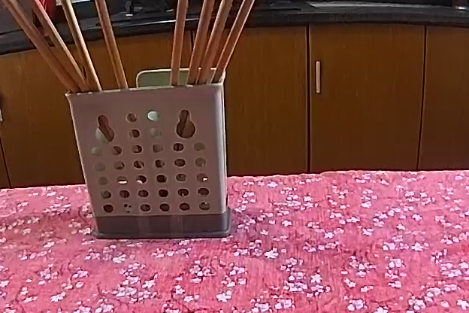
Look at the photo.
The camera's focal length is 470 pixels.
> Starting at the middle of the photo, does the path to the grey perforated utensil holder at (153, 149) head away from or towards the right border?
Away from
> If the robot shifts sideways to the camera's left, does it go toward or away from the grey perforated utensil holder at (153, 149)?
Toward
